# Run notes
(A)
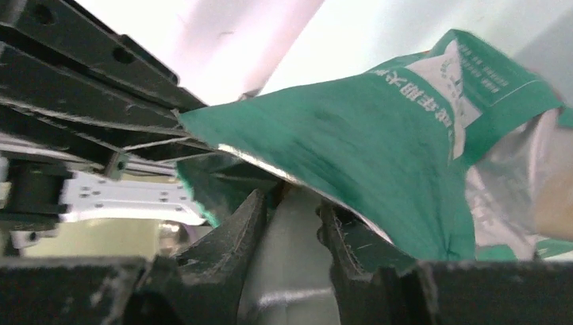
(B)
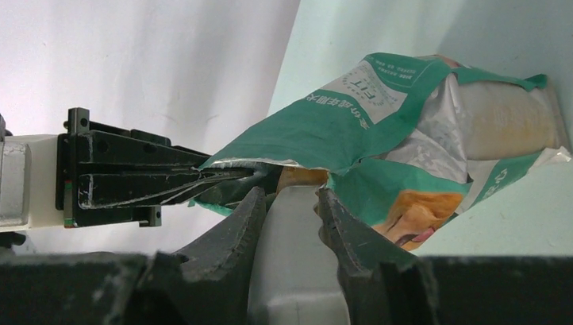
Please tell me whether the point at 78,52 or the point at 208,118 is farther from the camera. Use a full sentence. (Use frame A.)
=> Looking at the point at 78,52 and the point at 208,118, the one further back is the point at 78,52.
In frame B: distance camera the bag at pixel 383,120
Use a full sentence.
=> Seen from the camera, the bag at pixel 383,120 lies at a depth of 25.7 centimetres.
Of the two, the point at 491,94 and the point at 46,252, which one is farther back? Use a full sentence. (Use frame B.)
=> Of the point at 491,94 and the point at 46,252, the camera is farther from the point at 46,252.
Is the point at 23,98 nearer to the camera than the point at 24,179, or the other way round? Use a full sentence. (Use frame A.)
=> Weighing the point at 24,179 against the point at 23,98 for camera distance, the nearer is the point at 23,98.
